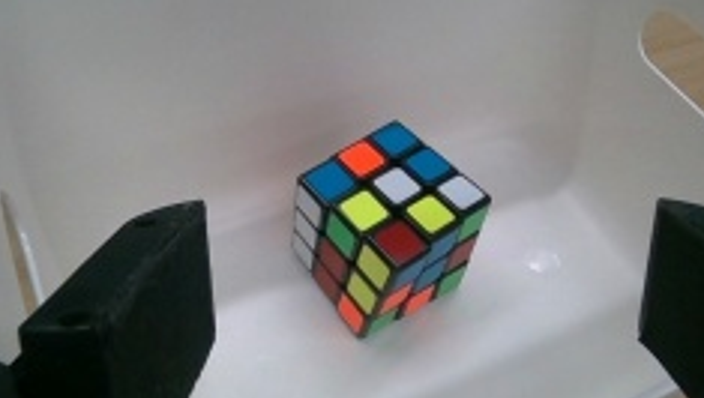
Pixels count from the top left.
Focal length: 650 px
<question>Judging by depth only, is the spot at pixel [154, 249] nearer to the viewer than the spot at pixel [298, 103]? Write 1 for yes and 0 for no.</question>
<answer>1</answer>
<question>Estimate how far from the lens the spot at pixel [381, 225] is. Use inches.</question>
<answer>Along the camera's viewing axis, the spot at pixel [381, 225] is 9.6 in out.</answer>
<question>What depth would a depth sensor at the camera report for the spot at pixel [483, 306]? Use inches.</question>
<answer>The z-distance from the camera to the spot at pixel [483, 306] is 11.5 in.</answer>
